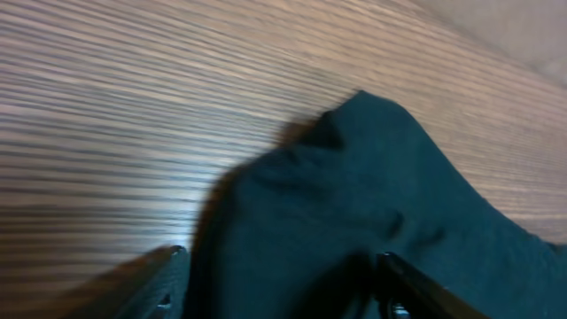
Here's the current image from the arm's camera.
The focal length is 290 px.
The left-right offset of the black garment at (359, 193) with respect to the end effector is 4 centimeters to the right.
To be level with the black garment at (359, 193), the gripper must still advance 5 centimeters.
